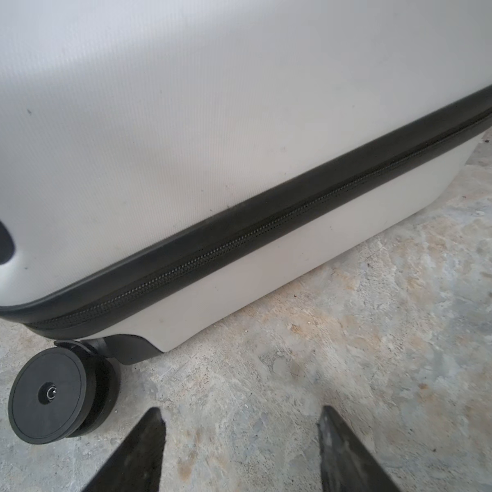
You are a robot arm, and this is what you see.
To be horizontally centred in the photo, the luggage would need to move right.
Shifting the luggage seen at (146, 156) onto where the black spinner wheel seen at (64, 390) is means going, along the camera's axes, 8.6cm to the left, 11.6cm down and 9.5cm forward.
